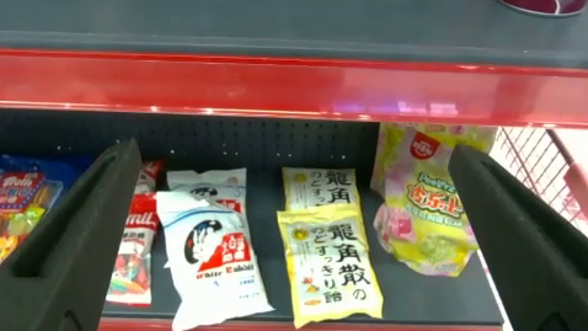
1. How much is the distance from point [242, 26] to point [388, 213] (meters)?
0.385 m
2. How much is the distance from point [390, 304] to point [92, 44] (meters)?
0.476 m
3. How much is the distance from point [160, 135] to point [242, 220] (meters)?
0.198 m
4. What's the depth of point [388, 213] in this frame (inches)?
22.9 in
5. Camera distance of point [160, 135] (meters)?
0.649 m
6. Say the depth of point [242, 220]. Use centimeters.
59.9 cm
